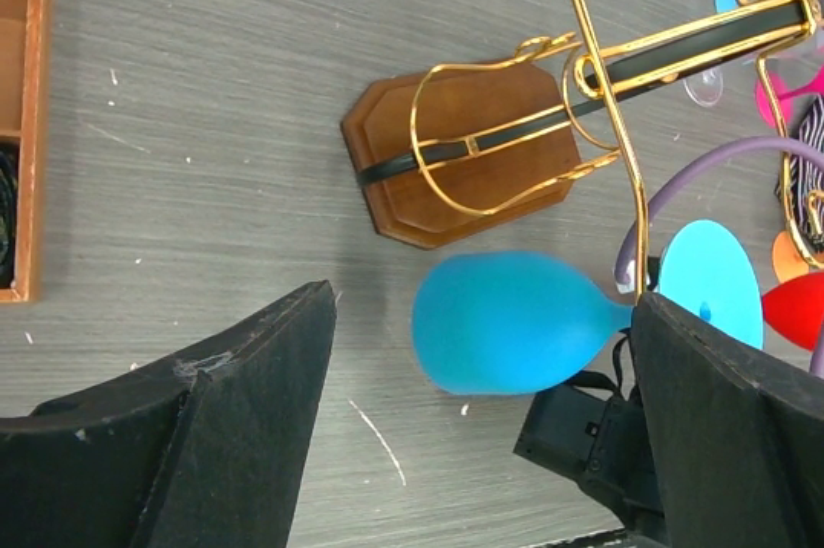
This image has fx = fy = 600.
Give the distance from the end effector fingertips to the wooden tray at pixel 25,0. No need to be exact. Say it as you would aloud.
Thirty-five centimetres
